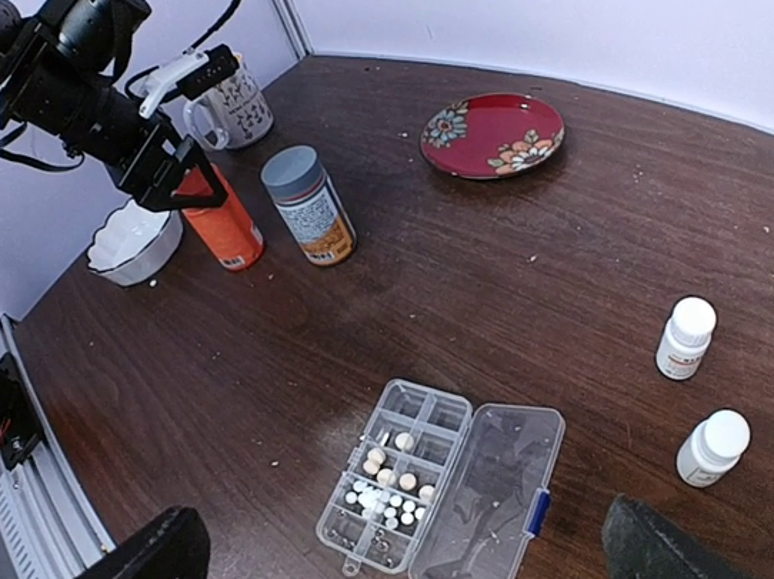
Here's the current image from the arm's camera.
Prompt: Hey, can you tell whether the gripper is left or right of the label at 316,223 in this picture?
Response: Right.

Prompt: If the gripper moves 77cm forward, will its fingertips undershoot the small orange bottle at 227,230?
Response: No.

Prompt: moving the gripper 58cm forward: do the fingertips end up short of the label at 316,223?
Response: No.

